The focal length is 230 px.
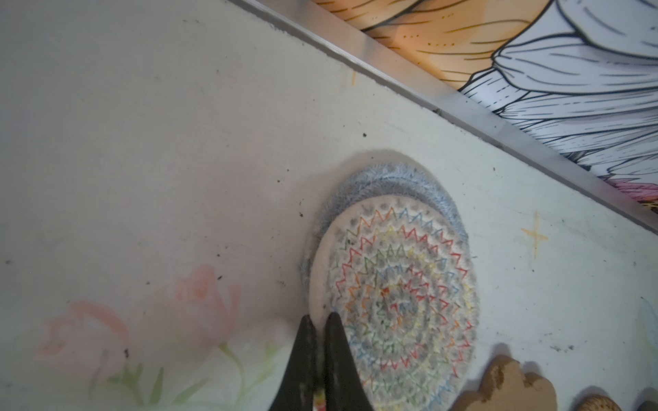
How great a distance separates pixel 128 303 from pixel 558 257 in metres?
0.285

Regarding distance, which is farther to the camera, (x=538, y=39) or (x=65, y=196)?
(x=538, y=39)

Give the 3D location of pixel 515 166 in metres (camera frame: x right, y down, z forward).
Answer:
(0.153, -0.023, 0.180)

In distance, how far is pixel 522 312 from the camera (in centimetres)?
16.6

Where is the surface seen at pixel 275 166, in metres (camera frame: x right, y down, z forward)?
(-0.021, -0.014, 0.110)

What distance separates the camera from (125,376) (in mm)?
82

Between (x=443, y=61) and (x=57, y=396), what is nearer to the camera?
(x=57, y=396)

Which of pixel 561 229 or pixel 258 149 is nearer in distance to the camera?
pixel 258 149

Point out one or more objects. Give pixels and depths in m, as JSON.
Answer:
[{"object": "fuzzy blue-grey coaster", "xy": [374, 182], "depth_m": 0.124}, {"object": "stitched woven coaster", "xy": [398, 302], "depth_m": 0.112}]

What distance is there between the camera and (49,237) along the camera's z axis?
7.9cm

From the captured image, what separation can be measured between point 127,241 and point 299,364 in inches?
2.95

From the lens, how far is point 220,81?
0.104 m

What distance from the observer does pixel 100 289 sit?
8.2cm

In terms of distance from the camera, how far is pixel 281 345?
4.05 inches

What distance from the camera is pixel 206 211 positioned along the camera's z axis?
0.319 feet

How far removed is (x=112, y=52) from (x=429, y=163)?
0.164 m

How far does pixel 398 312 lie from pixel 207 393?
0.285 ft

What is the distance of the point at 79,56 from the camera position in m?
0.086
